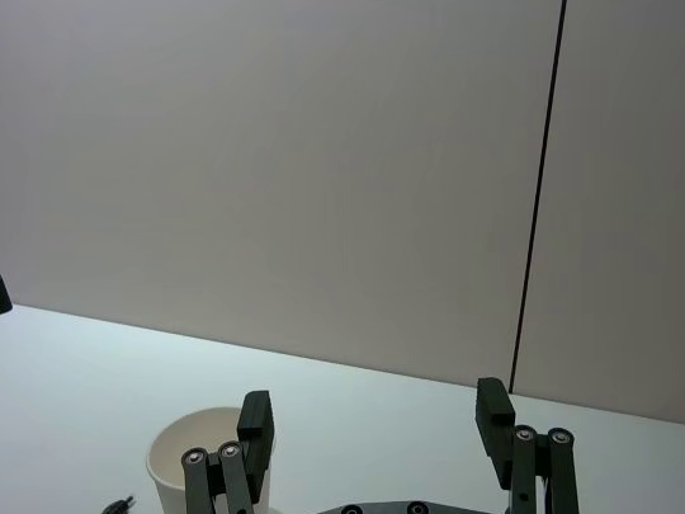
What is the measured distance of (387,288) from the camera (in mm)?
613

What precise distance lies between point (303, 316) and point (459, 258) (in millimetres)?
225

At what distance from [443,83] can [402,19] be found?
76 millimetres

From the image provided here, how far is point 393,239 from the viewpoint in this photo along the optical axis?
58.8 centimetres

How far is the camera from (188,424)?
0.390 meters

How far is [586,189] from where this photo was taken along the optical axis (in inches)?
19.56

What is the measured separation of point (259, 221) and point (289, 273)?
7.7cm

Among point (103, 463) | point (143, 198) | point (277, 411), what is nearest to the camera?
point (103, 463)

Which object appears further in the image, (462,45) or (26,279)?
(26,279)

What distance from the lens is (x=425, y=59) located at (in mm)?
507

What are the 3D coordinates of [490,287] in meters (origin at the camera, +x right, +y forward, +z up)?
(0.170, 0.568, -0.035)

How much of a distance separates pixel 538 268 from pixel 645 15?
0.851 feet

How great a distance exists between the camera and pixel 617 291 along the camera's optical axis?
20.48 inches

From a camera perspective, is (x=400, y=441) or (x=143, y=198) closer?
(x=400, y=441)

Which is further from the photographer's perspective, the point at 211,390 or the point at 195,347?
the point at 195,347

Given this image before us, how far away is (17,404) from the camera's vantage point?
23.74 inches

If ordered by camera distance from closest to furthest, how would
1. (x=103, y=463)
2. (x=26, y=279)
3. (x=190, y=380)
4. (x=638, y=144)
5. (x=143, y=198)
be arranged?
1. (x=638, y=144)
2. (x=103, y=463)
3. (x=190, y=380)
4. (x=143, y=198)
5. (x=26, y=279)

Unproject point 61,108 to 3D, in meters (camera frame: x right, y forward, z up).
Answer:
(-0.377, 0.679, 0.200)

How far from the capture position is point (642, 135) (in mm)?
463

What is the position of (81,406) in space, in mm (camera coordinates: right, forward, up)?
(-305, 595, -176)

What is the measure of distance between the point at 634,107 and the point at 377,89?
0.254 metres

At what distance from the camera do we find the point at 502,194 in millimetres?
527

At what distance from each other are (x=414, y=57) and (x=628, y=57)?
0.202 meters
